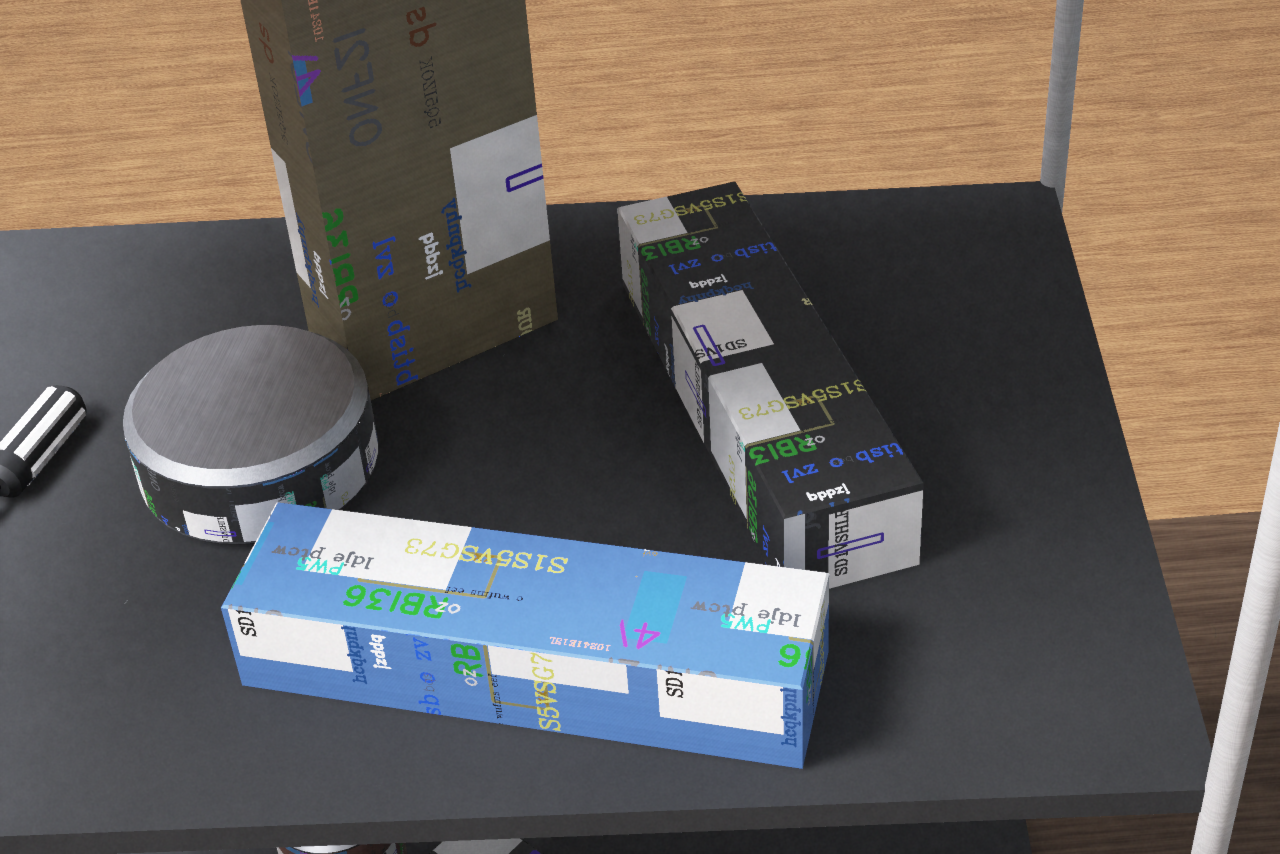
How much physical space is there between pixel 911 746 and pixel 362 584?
0.175 meters

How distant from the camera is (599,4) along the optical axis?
3.422 m

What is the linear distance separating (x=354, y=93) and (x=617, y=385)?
5.93 inches

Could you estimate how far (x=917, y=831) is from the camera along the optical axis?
3.226 feet

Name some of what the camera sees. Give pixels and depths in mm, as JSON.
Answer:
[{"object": "box", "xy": [769, 389], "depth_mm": 685}]

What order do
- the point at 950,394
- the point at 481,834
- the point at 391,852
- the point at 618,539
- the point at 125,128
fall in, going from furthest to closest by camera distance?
the point at 125,128, the point at 391,852, the point at 950,394, the point at 618,539, the point at 481,834

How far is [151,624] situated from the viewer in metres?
0.672

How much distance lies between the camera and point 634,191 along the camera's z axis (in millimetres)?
3004

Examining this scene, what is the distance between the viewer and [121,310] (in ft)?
2.630

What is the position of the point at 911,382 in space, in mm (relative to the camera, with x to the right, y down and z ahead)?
(99, -16, 743)

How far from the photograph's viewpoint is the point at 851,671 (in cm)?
64.0

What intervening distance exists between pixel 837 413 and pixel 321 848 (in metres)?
0.308

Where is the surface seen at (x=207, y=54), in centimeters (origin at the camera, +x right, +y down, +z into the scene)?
(-71.8, -61.8, 336.7)

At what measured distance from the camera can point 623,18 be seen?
11.098 feet

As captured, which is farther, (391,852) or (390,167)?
(391,852)

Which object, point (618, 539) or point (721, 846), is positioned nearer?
point (618, 539)

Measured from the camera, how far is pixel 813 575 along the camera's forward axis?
0.620 meters

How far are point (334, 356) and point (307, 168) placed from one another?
0.070 metres
